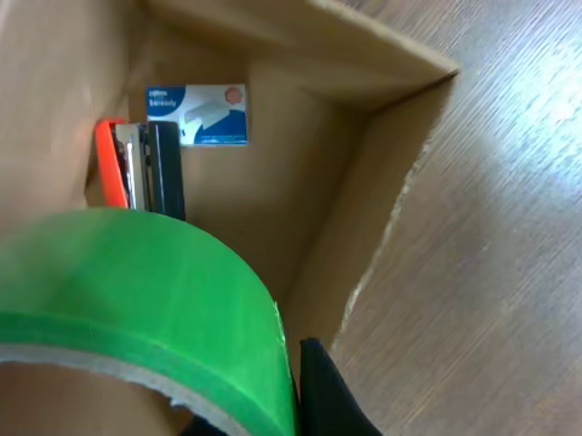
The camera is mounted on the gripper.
(1) the point at (314, 63) further from lens than the point at (460, 263)
Reply YES or NO.
Solution: NO.
(2) Camera-wise, the point at (348, 376) or the point at (129, 198), which is closer?
Solution: The point at (129, 198).
(3) Tell me the distance from the camera to the point at (537, 383). (in mm)
Solution: 255 millimetres.
